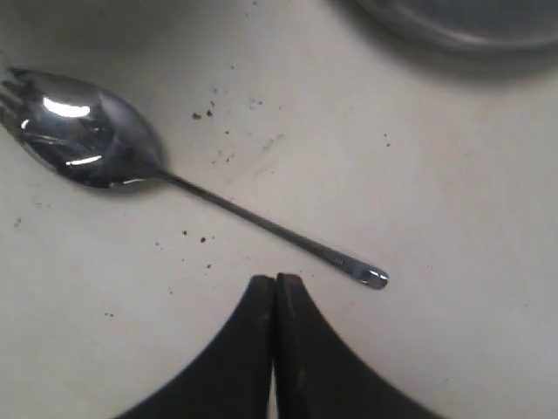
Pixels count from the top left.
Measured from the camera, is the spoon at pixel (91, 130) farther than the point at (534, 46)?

no

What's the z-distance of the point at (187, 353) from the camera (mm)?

215 mm

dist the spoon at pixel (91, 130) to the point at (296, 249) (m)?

0.109 m

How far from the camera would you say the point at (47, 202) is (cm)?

17.8 cm

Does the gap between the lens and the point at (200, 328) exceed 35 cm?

no

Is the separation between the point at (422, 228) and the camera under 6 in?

no

